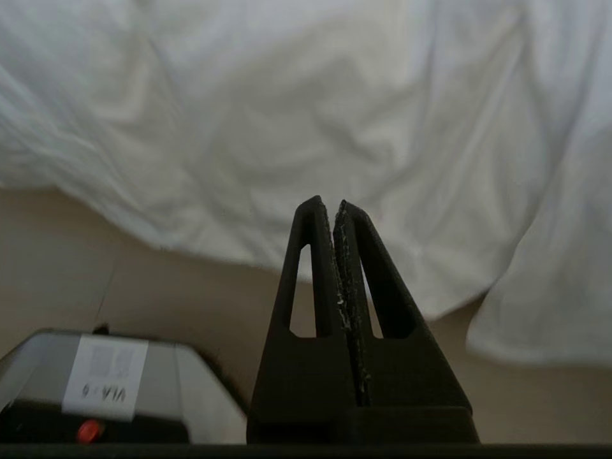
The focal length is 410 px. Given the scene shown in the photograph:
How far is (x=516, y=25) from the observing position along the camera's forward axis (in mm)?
298

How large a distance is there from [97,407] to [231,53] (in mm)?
458

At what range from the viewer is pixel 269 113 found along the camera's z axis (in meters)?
0.404

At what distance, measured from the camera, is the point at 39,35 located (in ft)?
1.324

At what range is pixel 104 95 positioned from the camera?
1.415ft

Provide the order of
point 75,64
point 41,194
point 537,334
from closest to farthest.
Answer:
point 75,64, point 537,334, point 41,194

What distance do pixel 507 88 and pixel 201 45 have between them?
0.882ft

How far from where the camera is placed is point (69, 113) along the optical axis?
452 mm

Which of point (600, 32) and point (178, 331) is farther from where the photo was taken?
point (178, 331)

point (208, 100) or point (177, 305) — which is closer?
point (208, 100)

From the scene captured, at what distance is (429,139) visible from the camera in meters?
0.369

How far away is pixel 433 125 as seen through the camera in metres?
0.359

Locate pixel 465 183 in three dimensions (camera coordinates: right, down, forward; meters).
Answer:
(0.151, -0.043, 0.392)

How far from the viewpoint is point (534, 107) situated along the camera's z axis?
328 millimetres

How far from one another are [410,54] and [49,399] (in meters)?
0.585

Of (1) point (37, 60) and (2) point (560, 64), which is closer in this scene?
(2) point (560, 64)

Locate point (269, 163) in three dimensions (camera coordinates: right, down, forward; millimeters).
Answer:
(-41, -73, 455)

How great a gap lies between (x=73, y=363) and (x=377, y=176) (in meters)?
0.469

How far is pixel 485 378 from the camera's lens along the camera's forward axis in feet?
2.365

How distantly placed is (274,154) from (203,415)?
331 mm

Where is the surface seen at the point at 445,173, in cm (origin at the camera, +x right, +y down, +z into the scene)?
(13.1, -5.3, 38.6)

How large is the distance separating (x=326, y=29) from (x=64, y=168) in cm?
38.0

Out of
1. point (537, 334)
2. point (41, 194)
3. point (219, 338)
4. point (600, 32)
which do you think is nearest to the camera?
point (600, 32)
